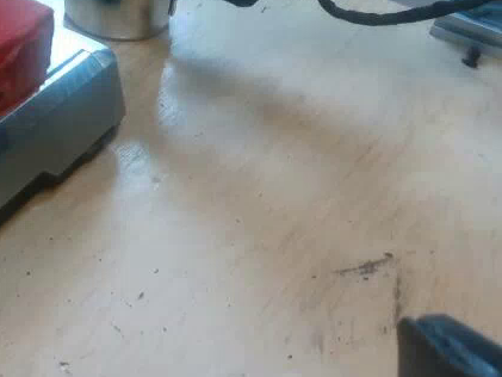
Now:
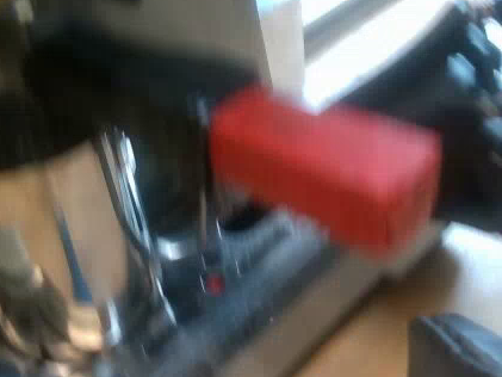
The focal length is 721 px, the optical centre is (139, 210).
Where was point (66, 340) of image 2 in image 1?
out of view
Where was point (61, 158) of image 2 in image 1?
out of view
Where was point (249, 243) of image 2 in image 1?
out of view
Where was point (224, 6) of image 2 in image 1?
out of view
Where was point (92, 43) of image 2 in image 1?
out of view
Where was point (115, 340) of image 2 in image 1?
out of view
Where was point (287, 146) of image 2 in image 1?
out of view
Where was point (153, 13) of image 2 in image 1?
out of view
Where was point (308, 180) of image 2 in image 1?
out of view
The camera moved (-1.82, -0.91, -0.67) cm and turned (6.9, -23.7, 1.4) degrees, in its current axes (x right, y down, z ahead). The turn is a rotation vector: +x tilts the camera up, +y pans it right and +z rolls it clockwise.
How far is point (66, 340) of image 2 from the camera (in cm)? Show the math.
In image 1: out of view, so can't triangulate
Estimated depth ~ 30.2 cm
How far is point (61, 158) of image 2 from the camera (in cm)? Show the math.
In image 1: out of view, so can't triangulate
Estimated depth ~ 25.4 cm
